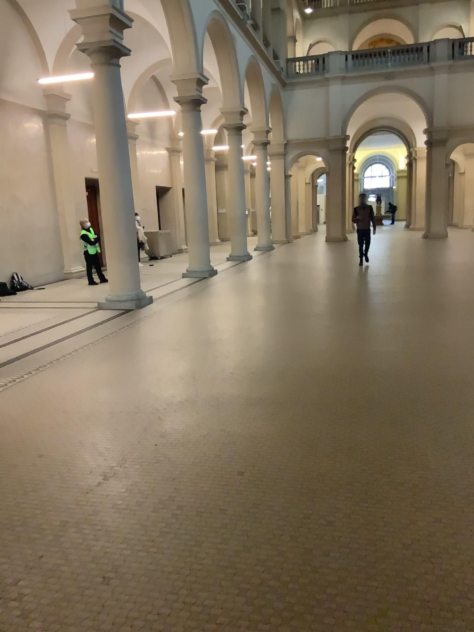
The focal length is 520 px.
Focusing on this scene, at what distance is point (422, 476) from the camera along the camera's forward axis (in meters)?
2.96

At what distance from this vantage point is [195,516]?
2.68 metres

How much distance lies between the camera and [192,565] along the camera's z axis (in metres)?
2.30

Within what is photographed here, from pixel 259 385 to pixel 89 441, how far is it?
5.21 feet

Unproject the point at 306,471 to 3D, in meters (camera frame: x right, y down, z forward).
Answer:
(0.41, 0.96, 3.09)

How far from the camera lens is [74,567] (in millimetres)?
2328

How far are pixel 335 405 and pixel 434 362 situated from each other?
1.37 metres

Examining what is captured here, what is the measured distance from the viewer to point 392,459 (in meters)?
3.17

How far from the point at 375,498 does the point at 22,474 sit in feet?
6.87

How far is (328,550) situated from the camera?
7.75 feet

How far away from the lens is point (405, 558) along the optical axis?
7.54 feet

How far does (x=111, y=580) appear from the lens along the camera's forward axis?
2234mm

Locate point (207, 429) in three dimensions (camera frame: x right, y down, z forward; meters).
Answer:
(-0.20, 0.86, 3.75)

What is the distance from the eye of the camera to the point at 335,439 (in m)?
3.49

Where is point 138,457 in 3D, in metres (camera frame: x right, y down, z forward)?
(-0.63, 0.95, 3.37)

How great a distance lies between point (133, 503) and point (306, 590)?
1094mm
